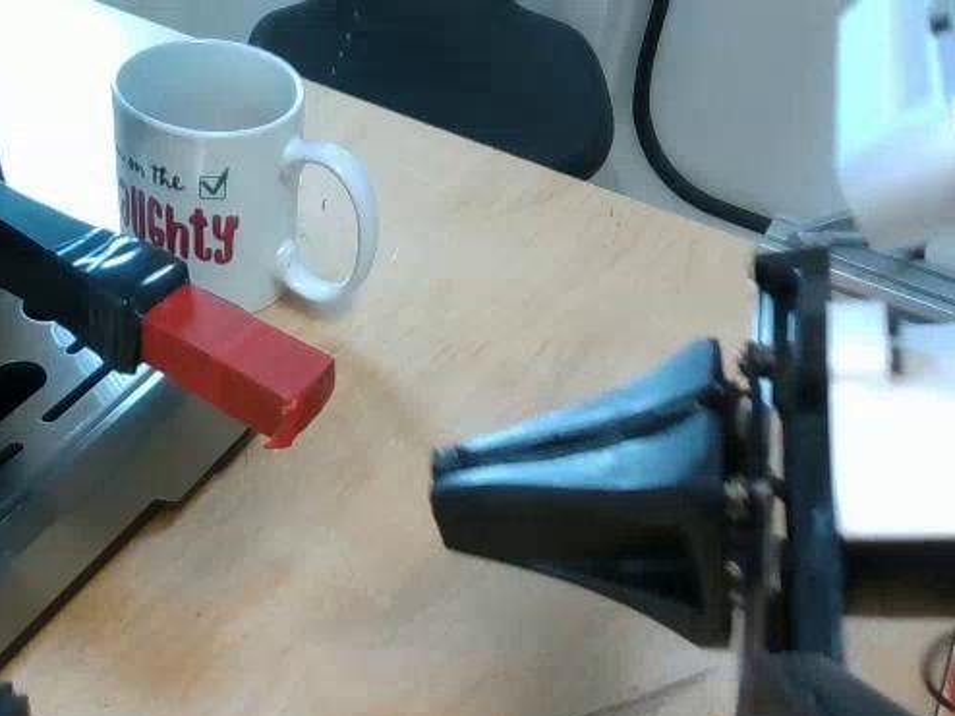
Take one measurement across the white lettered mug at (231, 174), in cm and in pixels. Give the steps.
True size ≈ 10.6 cm
Edges: (116, 177), (363, 171)
Size in pixels = sqrt((363 - 116)^2 + (177 - 171)^2) = 247 px
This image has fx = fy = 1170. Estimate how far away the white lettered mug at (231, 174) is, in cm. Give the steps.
Depth = focal length * true size / size in pixels = 1170 * 10.6 / 247 = 50.2 cm
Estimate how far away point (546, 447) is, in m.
0.27
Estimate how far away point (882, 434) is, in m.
0.23
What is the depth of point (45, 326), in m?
0.43
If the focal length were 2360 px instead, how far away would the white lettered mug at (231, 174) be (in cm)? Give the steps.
Depth = focal length * true size / size in pixels = 2360 * 10.6 / 247 = 101.3 cm
